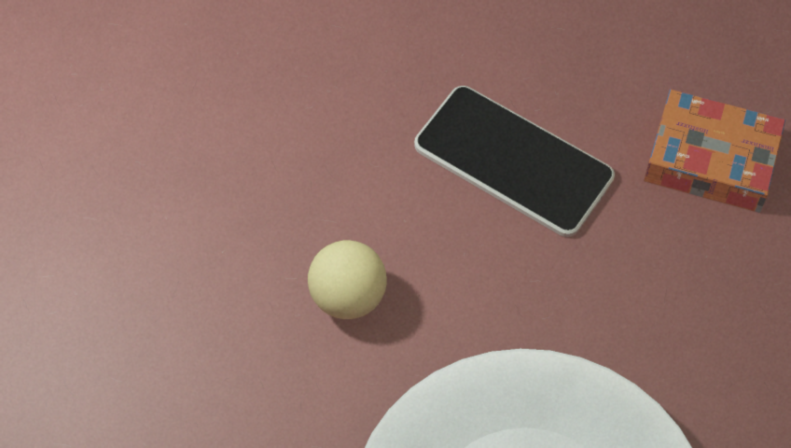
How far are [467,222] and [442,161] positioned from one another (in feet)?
0.175

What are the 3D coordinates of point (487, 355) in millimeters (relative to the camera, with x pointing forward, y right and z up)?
(1059, 65, -92)

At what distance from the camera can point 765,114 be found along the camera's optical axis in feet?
3.770

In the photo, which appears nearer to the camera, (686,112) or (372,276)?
(372,276)

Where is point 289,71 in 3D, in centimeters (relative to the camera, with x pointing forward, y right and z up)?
(120.4, -8.5, 12.2)

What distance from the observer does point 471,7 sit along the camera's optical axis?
48.55 inches

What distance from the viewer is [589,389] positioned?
1.053 meters

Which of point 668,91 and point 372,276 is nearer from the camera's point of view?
point 372,276

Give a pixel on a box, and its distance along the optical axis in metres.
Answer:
(715, 150), 1.133 metres

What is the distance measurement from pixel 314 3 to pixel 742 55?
0.349 metres

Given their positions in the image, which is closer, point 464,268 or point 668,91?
point 464,268

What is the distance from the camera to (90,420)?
1062 millimetres

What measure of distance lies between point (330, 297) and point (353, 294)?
16mm

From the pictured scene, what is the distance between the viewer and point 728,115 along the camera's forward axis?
3.768 feet

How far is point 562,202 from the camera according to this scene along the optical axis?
1.136 meters

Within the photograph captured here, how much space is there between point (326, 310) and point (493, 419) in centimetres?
14.1

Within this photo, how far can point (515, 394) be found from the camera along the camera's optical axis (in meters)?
1.057

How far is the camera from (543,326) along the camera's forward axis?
109.6cm
